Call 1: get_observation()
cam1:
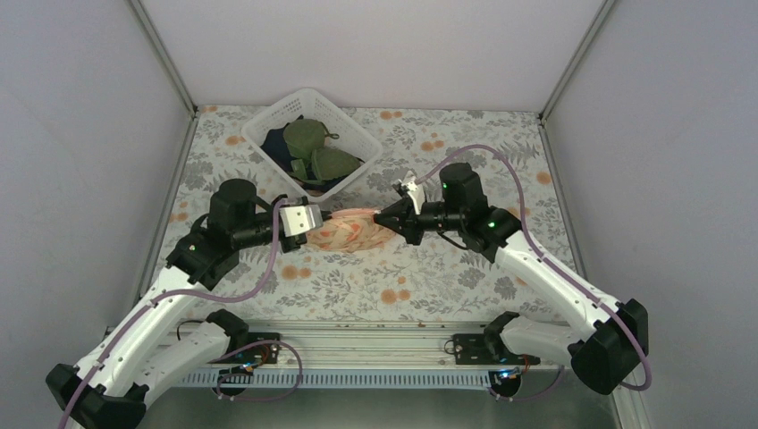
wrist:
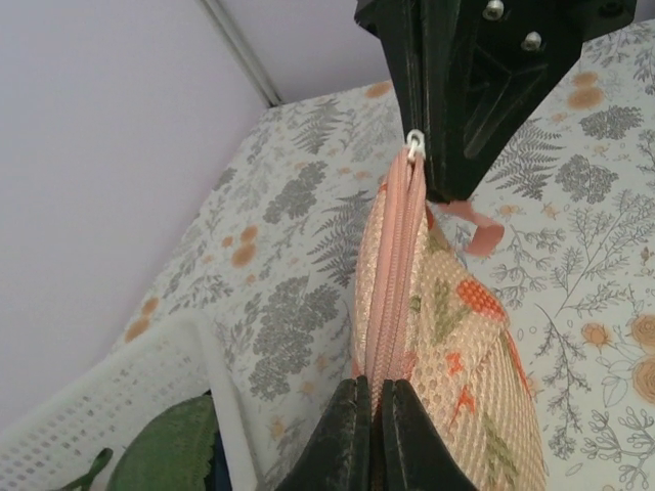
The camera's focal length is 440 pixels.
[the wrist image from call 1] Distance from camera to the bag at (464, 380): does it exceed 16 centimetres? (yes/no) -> No
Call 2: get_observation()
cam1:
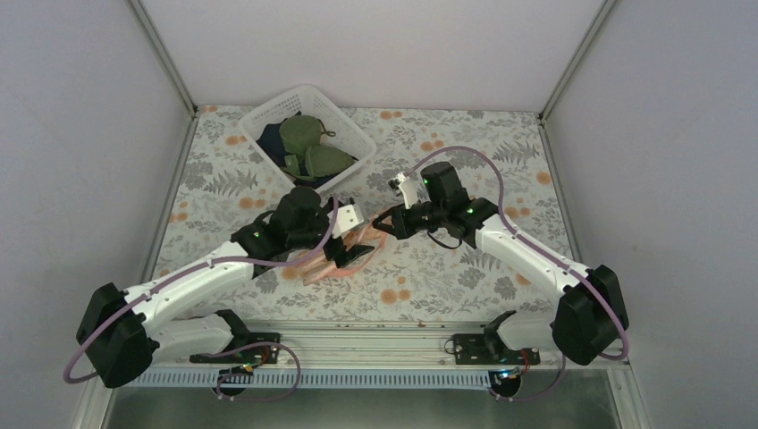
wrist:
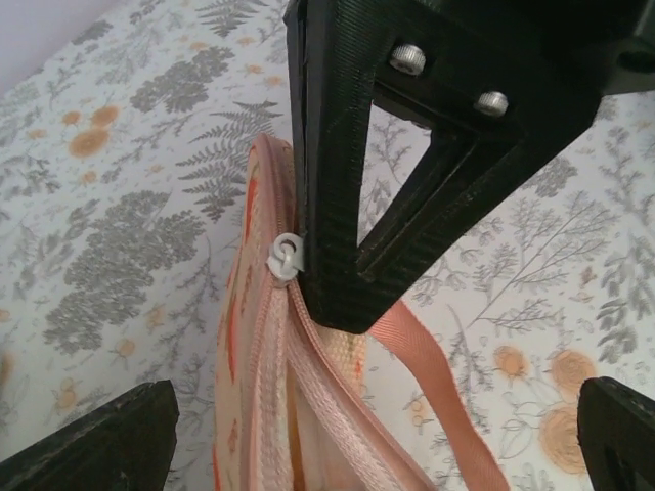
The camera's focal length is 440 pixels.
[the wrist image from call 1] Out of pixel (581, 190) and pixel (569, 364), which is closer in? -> Going with pixel (569, 364).
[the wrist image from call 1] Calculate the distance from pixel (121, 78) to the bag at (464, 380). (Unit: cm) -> Estimated: 70.7 centimetres.
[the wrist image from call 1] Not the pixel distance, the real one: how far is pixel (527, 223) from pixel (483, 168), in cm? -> Looks like 32.2 centimetres.
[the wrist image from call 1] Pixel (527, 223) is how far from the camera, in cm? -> It's about 44.0 centimetres away.
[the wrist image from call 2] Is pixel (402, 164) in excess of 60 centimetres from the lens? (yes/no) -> No
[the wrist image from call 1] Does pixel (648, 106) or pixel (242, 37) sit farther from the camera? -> Pixel (242, 37) lies farther out.
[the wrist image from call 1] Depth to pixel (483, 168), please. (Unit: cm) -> The depth is 15.6 centimetres.
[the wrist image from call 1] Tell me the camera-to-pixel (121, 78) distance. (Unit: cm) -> The camera is 67.0 centimetres from pixel (121, 78).
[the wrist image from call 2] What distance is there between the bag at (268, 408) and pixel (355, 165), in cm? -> Approximately 5.4 centimetres.
